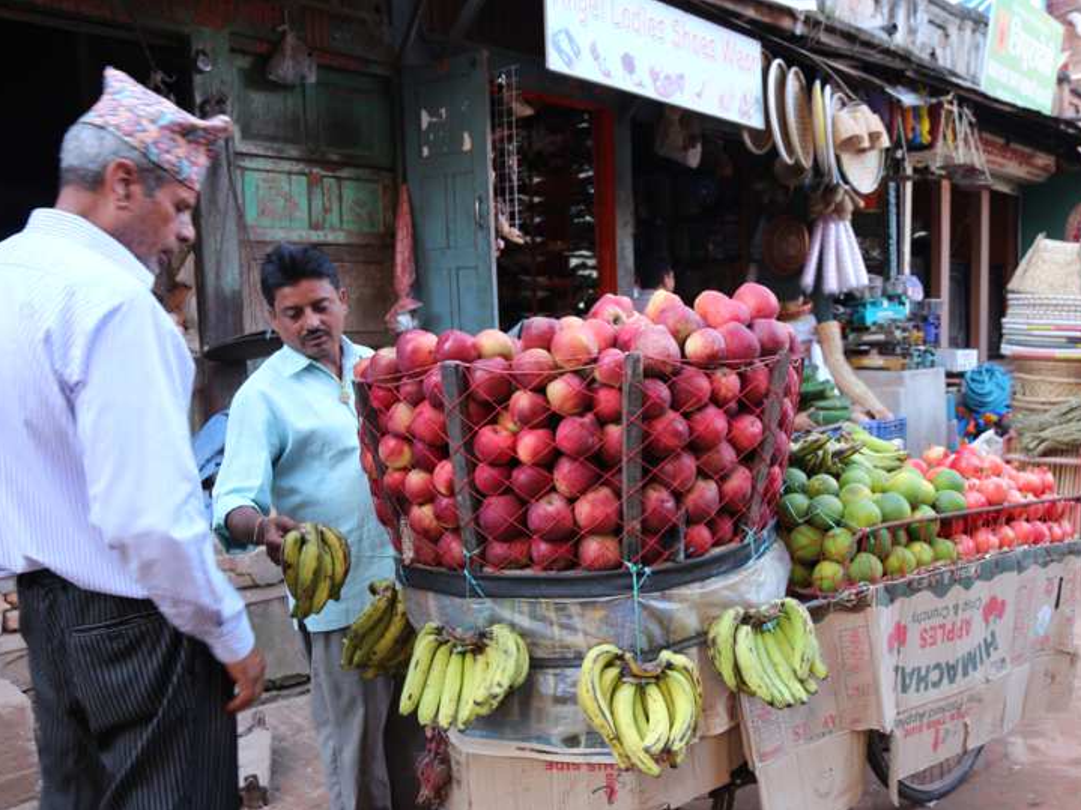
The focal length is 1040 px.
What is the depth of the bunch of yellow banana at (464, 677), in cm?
230.5
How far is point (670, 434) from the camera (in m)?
2.270
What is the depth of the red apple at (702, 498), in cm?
238.7
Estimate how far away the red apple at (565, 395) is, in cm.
225.2
